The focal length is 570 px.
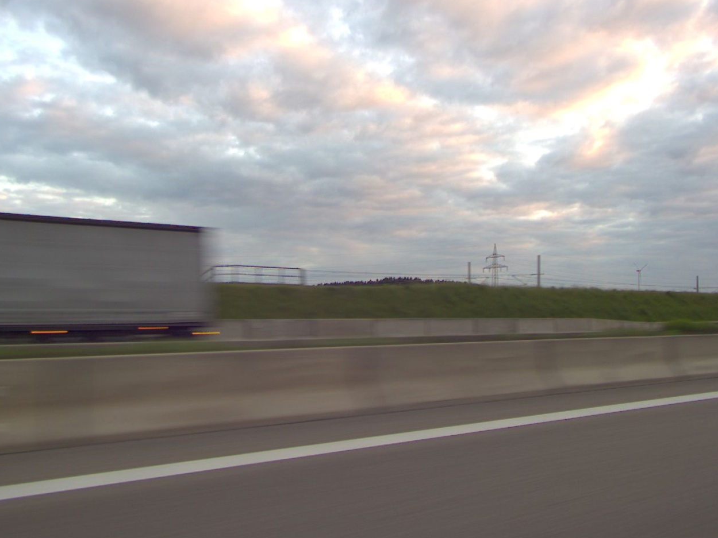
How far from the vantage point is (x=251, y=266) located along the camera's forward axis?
62.4ft

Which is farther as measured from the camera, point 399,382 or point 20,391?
point 399,382

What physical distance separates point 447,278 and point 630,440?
3603 cm

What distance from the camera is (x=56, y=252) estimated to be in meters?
15.8

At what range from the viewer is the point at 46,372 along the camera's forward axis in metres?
5.30

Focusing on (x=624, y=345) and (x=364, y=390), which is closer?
(x=364, y=390)

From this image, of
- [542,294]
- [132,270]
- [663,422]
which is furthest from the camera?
[542,294]

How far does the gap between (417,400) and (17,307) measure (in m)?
12.7

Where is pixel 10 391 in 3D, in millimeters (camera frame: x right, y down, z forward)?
(-3288, 1107, 5124)

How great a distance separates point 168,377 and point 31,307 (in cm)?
1172

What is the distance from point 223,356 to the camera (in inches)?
247

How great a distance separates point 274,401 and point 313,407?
1.57 ft

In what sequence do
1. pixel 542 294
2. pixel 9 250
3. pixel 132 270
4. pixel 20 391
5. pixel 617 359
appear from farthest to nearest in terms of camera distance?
pixel 542 294 → pixel 132 270 → pixel 9 250 → pixel 617 359 → pixel 20 391

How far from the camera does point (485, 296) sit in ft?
136

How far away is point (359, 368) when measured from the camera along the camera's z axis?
728 cm

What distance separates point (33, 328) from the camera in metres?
15.7

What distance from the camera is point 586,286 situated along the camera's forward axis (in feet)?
163

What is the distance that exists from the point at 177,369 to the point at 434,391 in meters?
3.46

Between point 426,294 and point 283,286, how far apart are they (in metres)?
10.5

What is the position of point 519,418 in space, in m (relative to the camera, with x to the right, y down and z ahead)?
(1.91, 1.73, 6.80)

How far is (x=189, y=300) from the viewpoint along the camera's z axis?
17.8 m

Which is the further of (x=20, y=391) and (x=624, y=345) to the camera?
(x=624, y=345)

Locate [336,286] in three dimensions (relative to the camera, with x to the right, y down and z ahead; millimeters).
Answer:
(-1472, 1090, 35267)
